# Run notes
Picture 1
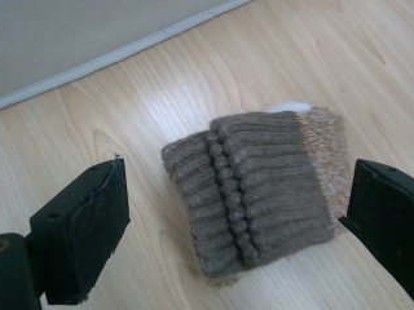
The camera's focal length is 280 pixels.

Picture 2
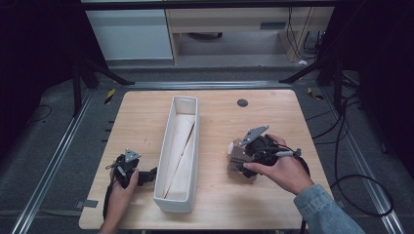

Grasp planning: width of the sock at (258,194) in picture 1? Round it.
3 inches

